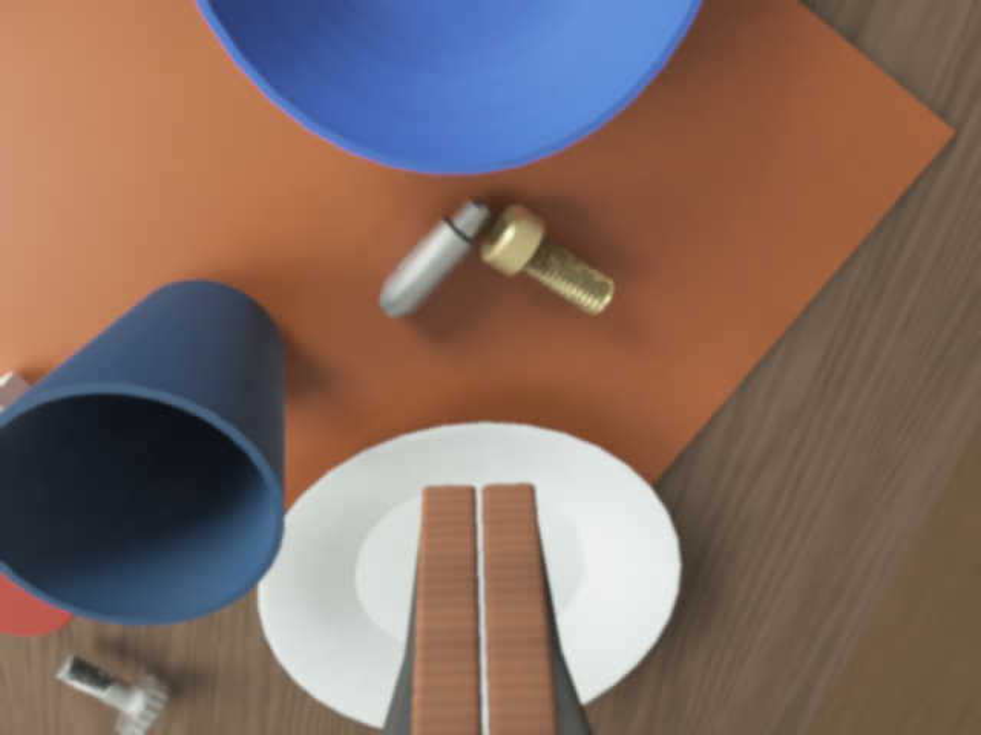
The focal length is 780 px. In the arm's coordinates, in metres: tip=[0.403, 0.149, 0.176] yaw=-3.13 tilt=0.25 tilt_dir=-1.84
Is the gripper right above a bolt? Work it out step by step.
Bolt: at (543, 259)
Where the gripper would land: (434, 192)
Gap right in the image ≈ 0.039 m
Gap up in the image ≈ -0.021 m
Image right, in the arm's axes = (cos(yaw), sin(yaw)) = (cos(-3.13), sin(-3.13)) = (-1.000, -0.012)
Image up, in the arm's axes = (-sin(yaw), cos(yaw)) = (0.012, -1.000)
Move = gap right × image right + gap up × image up = 0.039 × (-1.000, -0.012) + (-0.021) × (0.012, -1.000) = (-0.039, 0.021) m
Goal = tip + move = (0.403, 0.149) + (-0.039, 0.021) = (0.364, 0.170) m
Distance to move = √((-0.039)² + 0.021²) = 0.044 m
Lined up (within 0.02 m)? 0.044 ≥ 0.02, so no
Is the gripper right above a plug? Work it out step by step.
Plug: at (434, 258)
Where the gripper would land: (434, 192)
Gap right in the image ≈ -0.002 m
Gap up in the image ≈ -0.020 m
Image right, in the arm's axes = (cos(yaw), sin(yaw)) = (cos(-3.13), sin(-3.13)) = (-1.000, -0.012)
Image up, in the arm's axes = (-sin(yaw), cos(yaw)) = (0.012, -1.000)
Move = gap right × image right + gap up × image up = -0.002 × (-1.000, -0.012) + (-0.020) × (0.012, -1.000) = (0.002, 0.020) m
Goal = tip + move = (0.403, 0.149) + (0.002, 0.020) = (0.405, 0.169) m
Distance to move = √(0.002² + 0.020²) = 0.02010 m
Lined up (within 0.02 m)? 0.02010 ≥ 0.02, so no
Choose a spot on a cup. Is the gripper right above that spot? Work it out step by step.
Cup: at (150, 469)
Where the gripper would land: (434, 192)
Gap right in the image ≈ -0.112 m
Gap up in the image ≈ -0.090 m
Image right, in the arm's axes = (cos(yaw), sin(yaw)) = (cos(-3.13), sin(-3.13)) = (-1.000, -0.012)
Image up, in the arm's axes = (-sin(yaw), cos(yaw)) = (0.012, -1.000)
Move = gap right × image right + gap up × image up = -0.112 × (-1.000, -0.012) + (-0.090) × (0.012, -1.000) = (0.111, 0.091) m
Goal = tip + move = (0.403, 0.149) + (0.111, 0.091) = (0.514, 0.240) m
Distance to move = √(0.111² + 0.091²) = 0.144 m
Lined up (within 0.02 m)? 0.144 ≥ 0.02, so no
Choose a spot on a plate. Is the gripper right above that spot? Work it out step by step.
Plate: at (371, 542)
Where the gripper would land: (434, 192)
Gap right in the image ≈ -0.038 m
Gap up in the image ≈ -0.166 m
Image right, in the arm's axes = (cos(yaw), sin(yaw)) = (cos(-3.13), sin(-3.13)) = (-1.000, -0.012)
Image up, in the arm's axes = (-sin(yaw), cos(yaw)) = (0.012, -1.000)
Move = gap right × image right + gap up × image up = -0.038 × (-1.000, -0.012) + (-0.166) × (0.012, -1.000) = (0.036, 0.166) m
Goal = tip + move = (0.403, 0.149) + (0.036, 0.166) = (0.439, 0.315) m
Distance to move = √(0.036² + 0.166²) = 0.170 m
Lined up (within 0.02 m)? 0.170 ≥ 0.02, so no
